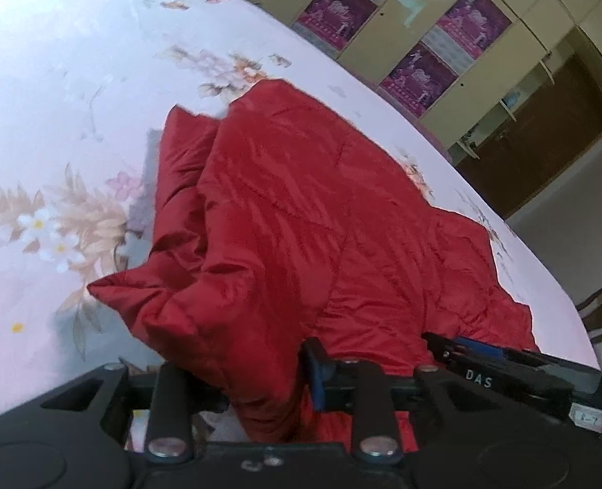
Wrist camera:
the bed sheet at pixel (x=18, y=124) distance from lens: 0.15 m.
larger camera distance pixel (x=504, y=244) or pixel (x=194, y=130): Pixel (x=504, y=244).
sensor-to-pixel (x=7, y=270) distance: 0.12 m.
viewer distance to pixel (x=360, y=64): 2.25 m.
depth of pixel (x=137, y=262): 0.16 m.
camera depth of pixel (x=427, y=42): 2.07 m.
